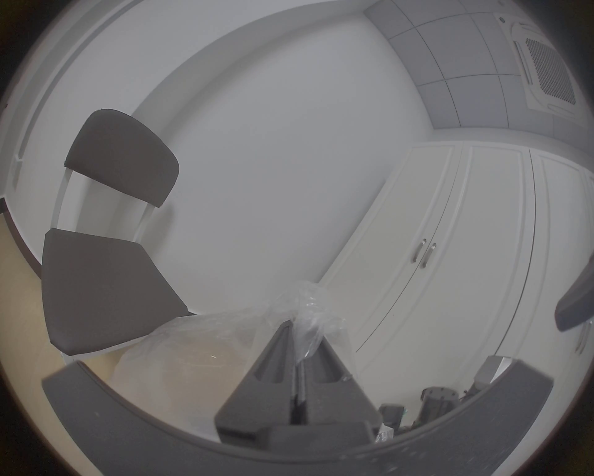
whats closer to the camera pixel (x=184, y=190) or pixel (x=183, y=292)
Answer in a sentence.

In this photo, of pixel (x=184, y=190) and pixel (x=183, y=292), the one closer to the camera is pixel (x=184, y=190).

Say which is nearer to the lens: pixel (x=384, y=156) or pixel (x=279, y=167). Answer in a sentence.

Comparing pixel (x=384, y=156) with pixel (x=279, y=167), the nearer to the camera is pixel (x=279, y=167).

Compute the depth of pixel (x=418, y=121) in camera coordinates. Answer in a sentence.

By my estimate, pixel (x=418, y=121) is 1156 mm from the camera.

Need to know how much deeper pixel (x=312, y=163) is than pixel (x=238, y=107). Answer in a sentence.

The distance from the camera to pixel (x=312, y=163) minus the distance to pixel (x=238, y=107) comes out to 245 mm.

Compute the norm of the vector from pixel (x=183, y=292) to pixel (x=184, y=190). Answer in a sentence.

As the crow flies, pixel (x=183, y=292) to pixel (x=184, y=190) is 540 mm.

Please determine how far apart pixel (x=384, y=156) and pixel (x=418, y=121) are. Answer in a sentence.

The straight-line distance between pixel (x=384, y=156) and pixel (x=418, y=121) is 805 mm.

